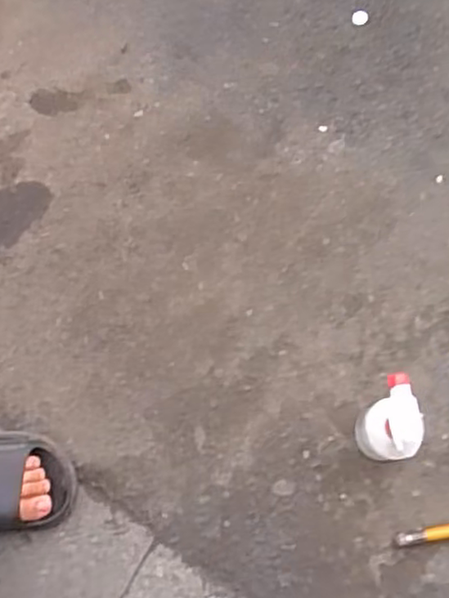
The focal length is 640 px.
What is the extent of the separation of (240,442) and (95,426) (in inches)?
8.21

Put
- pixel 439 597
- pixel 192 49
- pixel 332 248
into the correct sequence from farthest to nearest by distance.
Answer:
pixel 192 49 → pixel 332 248 → pixel 439 597

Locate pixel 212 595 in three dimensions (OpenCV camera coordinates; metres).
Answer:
(-0.011, 0.383, 0.921)

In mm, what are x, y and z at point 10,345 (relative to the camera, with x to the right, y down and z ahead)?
(-314, 63, 1016)

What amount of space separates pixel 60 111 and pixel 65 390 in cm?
46.8

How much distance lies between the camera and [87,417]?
0.986 m

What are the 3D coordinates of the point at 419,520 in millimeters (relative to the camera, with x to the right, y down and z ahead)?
(269, 299, 909)

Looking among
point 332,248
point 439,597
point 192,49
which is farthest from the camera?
point 192,49

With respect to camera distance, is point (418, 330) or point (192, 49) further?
point (192, 49)

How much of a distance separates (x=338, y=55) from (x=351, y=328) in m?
0.497

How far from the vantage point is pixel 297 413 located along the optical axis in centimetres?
95.9

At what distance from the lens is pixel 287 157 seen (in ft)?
3.463

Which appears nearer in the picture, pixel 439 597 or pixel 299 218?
pixel 439 597

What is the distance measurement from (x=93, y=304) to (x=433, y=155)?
0.609 metres

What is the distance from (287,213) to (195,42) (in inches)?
15.37

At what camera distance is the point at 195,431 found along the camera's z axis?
0.965m

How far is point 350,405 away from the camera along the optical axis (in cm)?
95.3

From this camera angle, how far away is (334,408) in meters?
0.955

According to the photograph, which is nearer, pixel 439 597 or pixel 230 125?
pixel 439 597

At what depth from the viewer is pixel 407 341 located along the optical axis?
3.181 ft

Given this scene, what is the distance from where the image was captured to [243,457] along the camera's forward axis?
951 millimetres

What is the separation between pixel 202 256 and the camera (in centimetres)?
102.6

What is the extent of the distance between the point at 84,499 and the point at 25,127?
0.601 metres
